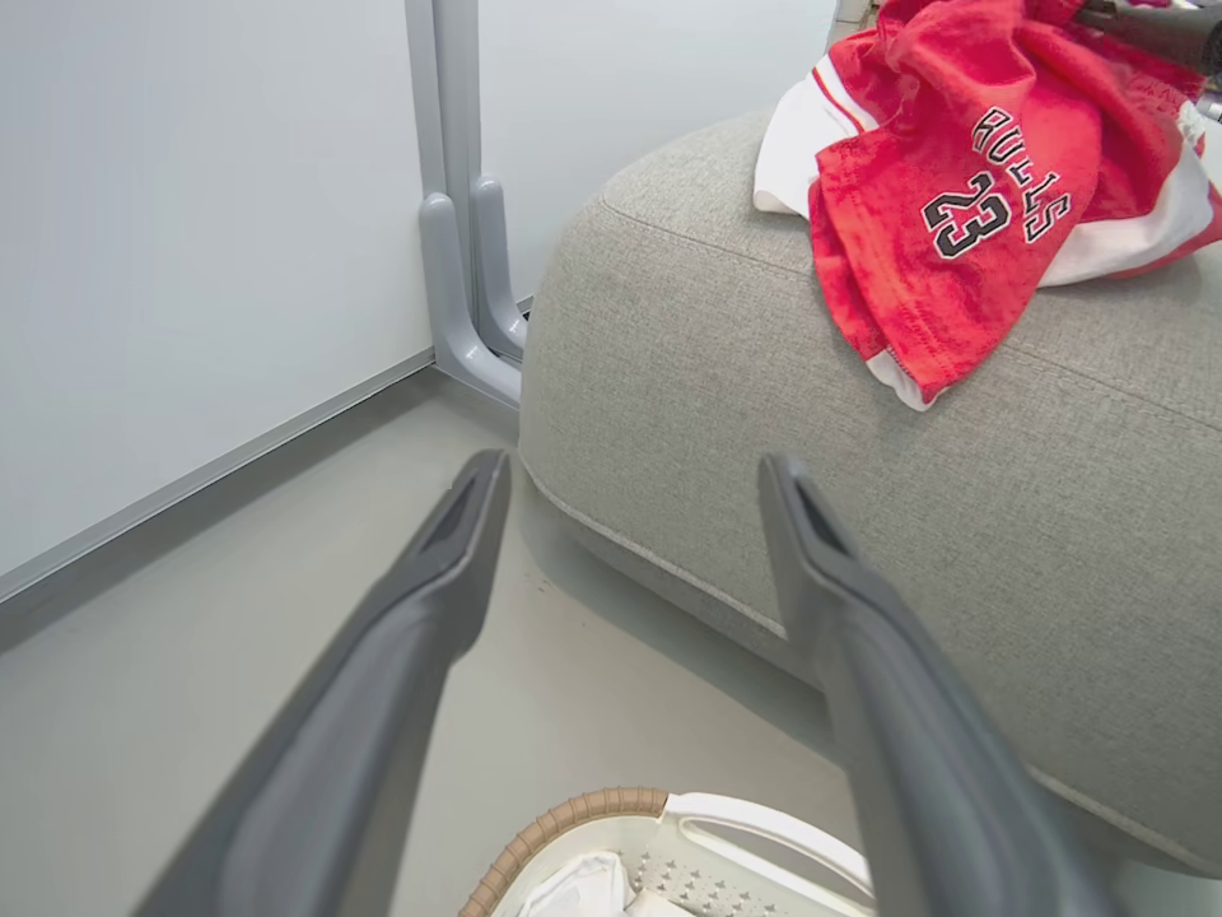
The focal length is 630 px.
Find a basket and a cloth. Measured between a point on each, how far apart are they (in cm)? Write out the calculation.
Basket: at (651, 825), depth ≈ 29.6 cm
Cloth: at (985, 138), depth ≈ 29.3 cm
Gap across the image ≈ 36.7 cm
Depth gap = 29.6 − 29.3 = 0.3 cm
Straight-line distance = √(gap across the image² + depth gap²) = √(36.7² + 0.3²) = 36.7 cm
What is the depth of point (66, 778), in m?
0.366
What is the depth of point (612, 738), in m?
0.433
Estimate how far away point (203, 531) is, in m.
0.520
